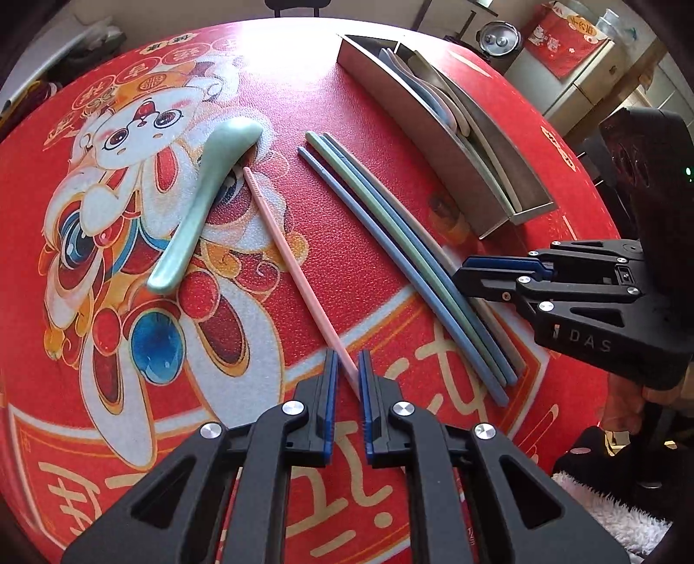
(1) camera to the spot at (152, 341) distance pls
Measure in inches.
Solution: 4.4 inches
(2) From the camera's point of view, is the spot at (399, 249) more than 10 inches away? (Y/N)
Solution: N
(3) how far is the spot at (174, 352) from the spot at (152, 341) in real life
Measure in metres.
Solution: 0.015 metres
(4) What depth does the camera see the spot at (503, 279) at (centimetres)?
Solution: 13.2 centimetres
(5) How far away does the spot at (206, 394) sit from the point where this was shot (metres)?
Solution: 0.112 metres
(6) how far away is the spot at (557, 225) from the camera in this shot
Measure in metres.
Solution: 0.232 metres
